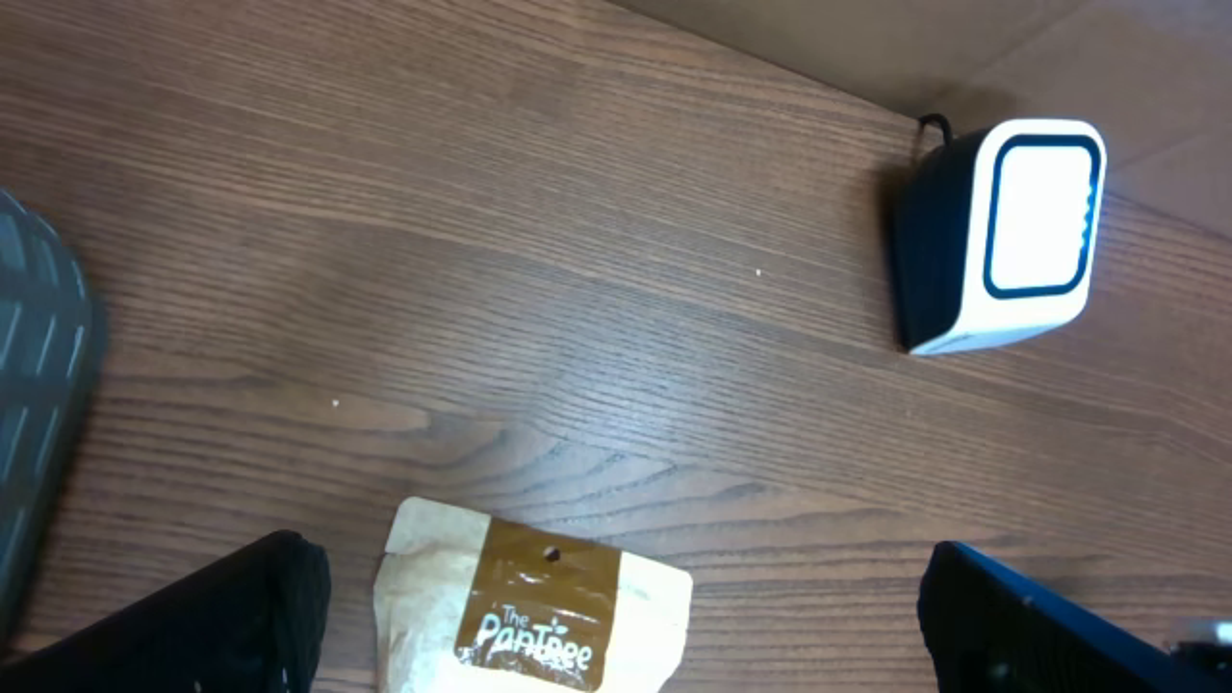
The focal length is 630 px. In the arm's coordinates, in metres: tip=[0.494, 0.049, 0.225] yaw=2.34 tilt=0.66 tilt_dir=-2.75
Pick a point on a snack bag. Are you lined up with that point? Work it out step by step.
Snack bag: pixel (524, 609)
Spot straight below the gripper: (490, 480)
Error right in the image ≈ 0.015 m
Error up in the image ≈ -0.056 m
Image right, in the arm's axes = (cos(yaw), sin(yaw)) = (cos(2.34), sin(2.34)) = (-0.696, 0.718)
Image up, in the arm's axes = (-sin(yaw), cos(yaw)) = (-0.718, -0.696)
Move = error right · image right + error up · image up = 0.015 · (-0.696, 0.718) + (-0.056) · (-0.718, -0.696) = (0.030, 0.050) m
Goal = tip + move = (0.494, 0.049) + (0.030, 0.050) = (0.524, 0.099) m
Length of the move = √(0.030² + 0.050²) = 0.058 m
Lined up (within 0.02 m)? 0.058 ≥ 0.02, so no
